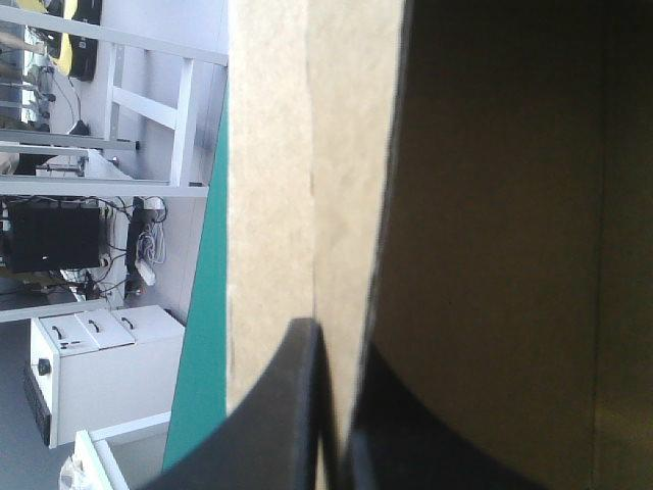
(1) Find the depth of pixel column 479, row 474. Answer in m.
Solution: 0.060 meters
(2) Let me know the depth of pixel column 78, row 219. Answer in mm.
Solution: 3269 millimeters
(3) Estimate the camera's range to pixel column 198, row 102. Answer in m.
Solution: 2.584 meters
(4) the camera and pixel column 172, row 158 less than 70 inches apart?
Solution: no
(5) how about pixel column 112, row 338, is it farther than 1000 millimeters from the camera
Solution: yes
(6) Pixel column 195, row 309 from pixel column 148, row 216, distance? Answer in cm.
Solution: 280.3 centimeters
